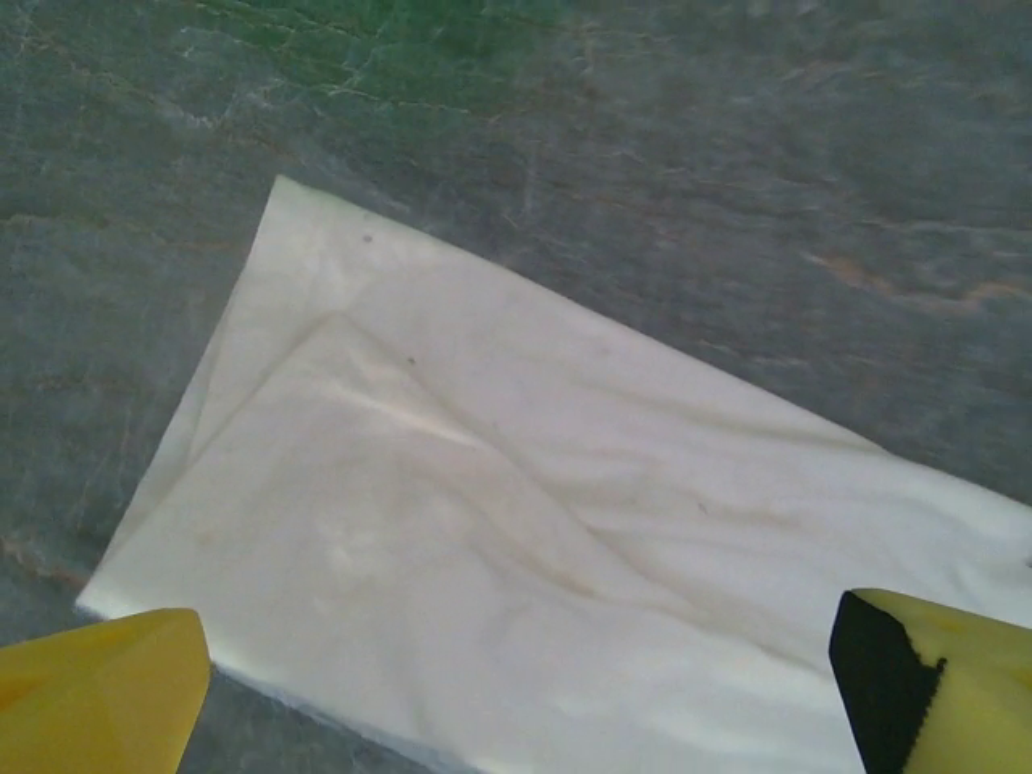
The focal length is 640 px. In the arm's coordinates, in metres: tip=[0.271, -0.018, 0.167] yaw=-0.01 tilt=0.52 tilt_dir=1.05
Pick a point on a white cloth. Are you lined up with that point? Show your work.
White cloth: pixel (457, 515)
Where the gripper would land: (412, 477)
Error right in the picture: about 0.017 m
Error up in the picture: about -0.016 m
Picture right, in the arm's axes = (cos(yaw), sin(yaw)) = (cos(-0.01), sin(-0.01)) = (1.000, -0.010)
Picture up, in the arm's axes = (-sin(yaw), cos(yaw)) = (0.010, 1.000)
Move = error right * picture right + error up * picture up = 0.017 * (1.000, -0.010) + (-0.016) * (0.010, 1.000) = (0.017, -0.016) m
Target = tip + move = (0.271, -0.018) + (0.017, -0.016) = (0.288, -0.034) m
Distance to move = sqrt(0.017^2 + (-0.016)^2) = 0.023 m
Lined up (within 0.02 m)? 0.023 >= 0.02, so no
